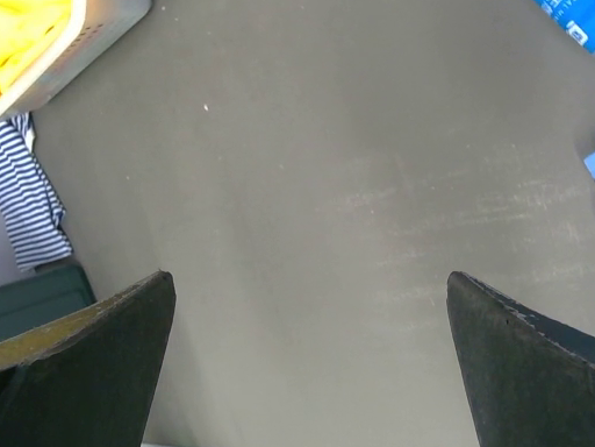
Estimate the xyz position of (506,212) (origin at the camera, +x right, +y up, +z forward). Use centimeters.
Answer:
(14.9, 0.8, 31.6)

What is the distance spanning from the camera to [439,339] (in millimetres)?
375

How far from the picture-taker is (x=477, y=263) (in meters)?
0.339

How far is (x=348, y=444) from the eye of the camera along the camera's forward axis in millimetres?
471

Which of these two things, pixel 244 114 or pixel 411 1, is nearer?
pixel 411 1

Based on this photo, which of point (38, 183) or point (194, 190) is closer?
point (194, 190)

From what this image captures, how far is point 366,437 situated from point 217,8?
0.435 meters

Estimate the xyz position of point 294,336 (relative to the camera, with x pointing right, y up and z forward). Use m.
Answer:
(-0.003, -0.117, 0.474)

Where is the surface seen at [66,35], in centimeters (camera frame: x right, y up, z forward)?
(-19.1, 15.5, 38.2)

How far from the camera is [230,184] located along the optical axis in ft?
1.532

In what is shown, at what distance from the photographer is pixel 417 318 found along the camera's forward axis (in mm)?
382

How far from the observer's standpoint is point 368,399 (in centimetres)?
43.7

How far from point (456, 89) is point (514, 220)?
0.334 feet

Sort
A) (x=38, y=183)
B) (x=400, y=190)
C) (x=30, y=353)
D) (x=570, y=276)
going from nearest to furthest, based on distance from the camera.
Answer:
(x=30, y=353), (x=570, y=276), (x=400, y=190), (x=38, y=183)

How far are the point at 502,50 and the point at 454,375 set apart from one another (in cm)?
25.6

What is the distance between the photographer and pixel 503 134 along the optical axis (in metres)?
0.303

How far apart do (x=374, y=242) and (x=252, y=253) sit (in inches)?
5.66

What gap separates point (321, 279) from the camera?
432 mm

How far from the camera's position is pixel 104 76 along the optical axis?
21.19 inches

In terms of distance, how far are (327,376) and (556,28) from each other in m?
0.360

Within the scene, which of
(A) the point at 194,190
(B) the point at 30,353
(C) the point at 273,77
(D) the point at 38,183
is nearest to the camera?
(B) the point at 30,353

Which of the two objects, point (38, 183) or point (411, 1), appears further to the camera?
point (38, 183)

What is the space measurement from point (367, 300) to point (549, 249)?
15.9 centimetres
